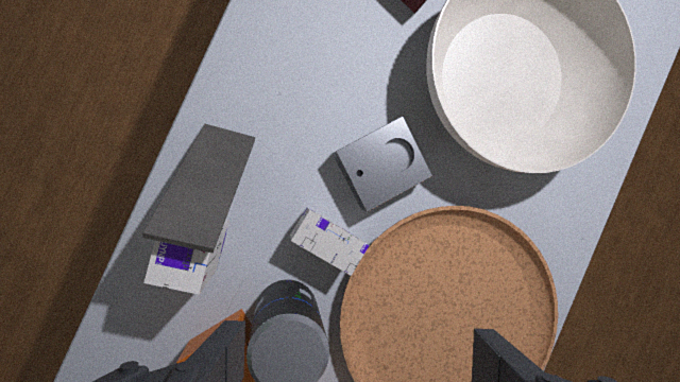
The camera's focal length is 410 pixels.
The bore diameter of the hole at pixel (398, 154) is 1.4 inches.
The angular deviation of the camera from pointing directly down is 8°.
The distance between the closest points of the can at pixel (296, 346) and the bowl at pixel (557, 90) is 8.4 inches.
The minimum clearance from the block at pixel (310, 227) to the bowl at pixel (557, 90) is 5.4 inches.
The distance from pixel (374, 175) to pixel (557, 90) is 9.7 inches.
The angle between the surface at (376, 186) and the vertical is 90°.
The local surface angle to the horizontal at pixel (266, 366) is 0°.
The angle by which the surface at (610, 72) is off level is 70°.
